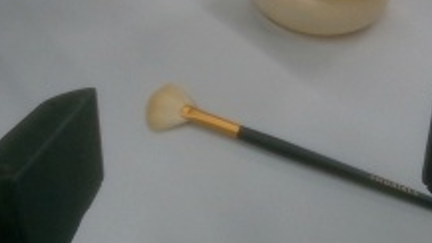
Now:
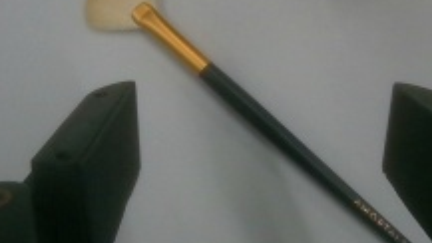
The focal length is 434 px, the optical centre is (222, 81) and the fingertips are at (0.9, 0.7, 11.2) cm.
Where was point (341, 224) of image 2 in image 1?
[358, 195]
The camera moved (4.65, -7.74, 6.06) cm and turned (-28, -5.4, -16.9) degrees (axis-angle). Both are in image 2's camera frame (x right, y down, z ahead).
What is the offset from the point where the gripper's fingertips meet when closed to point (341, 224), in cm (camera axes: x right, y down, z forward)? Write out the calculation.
Same point in image 1: (358, 195)
Lens distortion: small
Without the rotation = (358, 195) rotated by (28, 5.4, 16.9) degrees = (392, 23)
Parallax in y = 23 - 224 = -201 px
Pixels from centre = 23 - 81 = -58 px
Depth = (focal length * move down - pixels from centre * move ahead) / parallax = (434 * (-7.74) - (-58) * 6.06) / (-201) = (-3359.16 - (-351.48)) / (-201) = -3007.68 / (-201) = 15.0 cm
Right of the camera = (x - centre x) * depth / focal length = (341 - 222) * 15.0 / 434 = 4.1 cm
Down from the camera = (y - centre y) * depth / focal length = (224 - 81) * 15.0 / 434 = 4.9 cm
Offset = (right, down, depth) - fingertips = (4.1, 4.9, 15.0) - (0.9, 0.7, 11.2) = (3.2, 4.2, 3.8) cm
Would closing now pinch that exact spot? no
